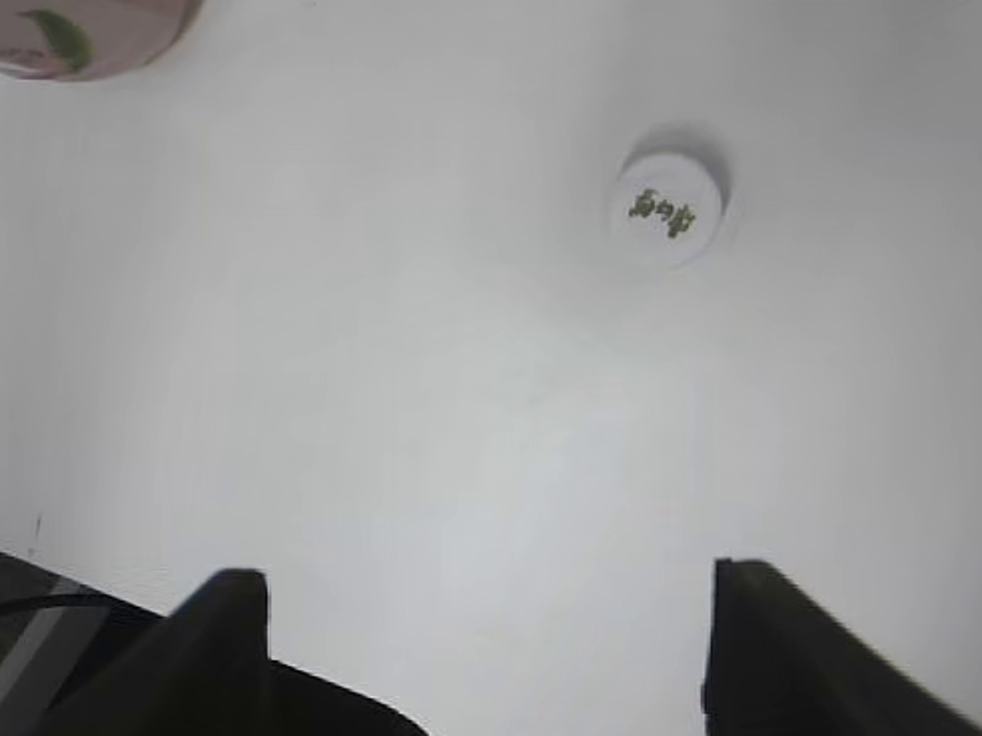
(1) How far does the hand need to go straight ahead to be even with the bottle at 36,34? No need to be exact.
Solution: ~14cm
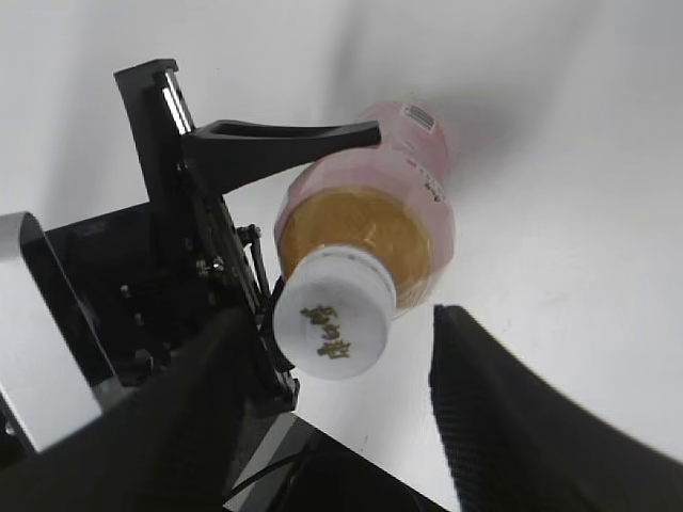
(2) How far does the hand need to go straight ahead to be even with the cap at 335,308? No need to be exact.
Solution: ~1cm
